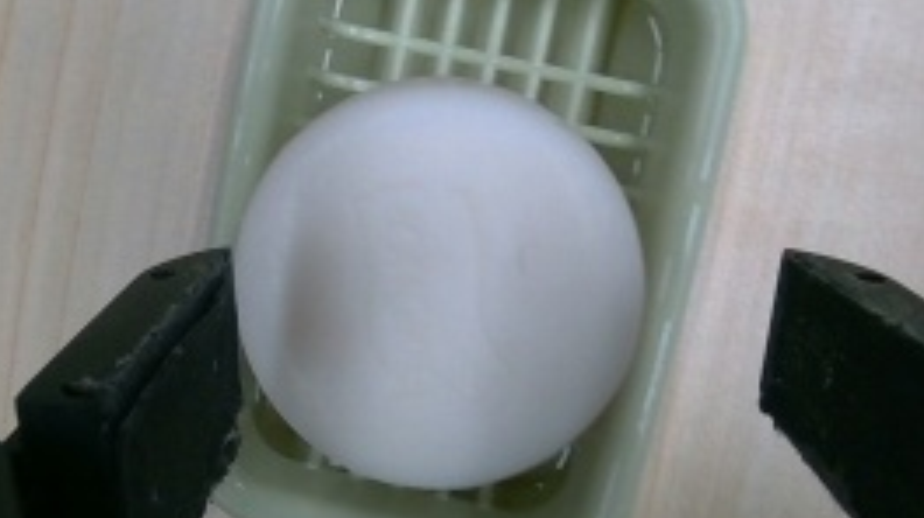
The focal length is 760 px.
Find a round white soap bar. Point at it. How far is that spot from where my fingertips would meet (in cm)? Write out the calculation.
Where the fingertips would meet: pixel (502, 299), depth ~ 11.4 cm
Round white soap bar: pixel (439, 257), depth ~ 11.4 cm
Forward = object depth - fingertip depth = 11.4 - 11.4 = 0.0 cm
Right of the fingertips ~ -0.9 cm
Down from the fingertips ~ -0.6 cm
Straight-line distance = sqrt(forward**2 + right**2 + down**2) = sqrt(0.0**2 + (-0.9)**2 + (-0.6)**2) = 1.1 cm
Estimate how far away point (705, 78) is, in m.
0.129
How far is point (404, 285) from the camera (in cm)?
11.4
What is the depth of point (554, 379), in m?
0.116
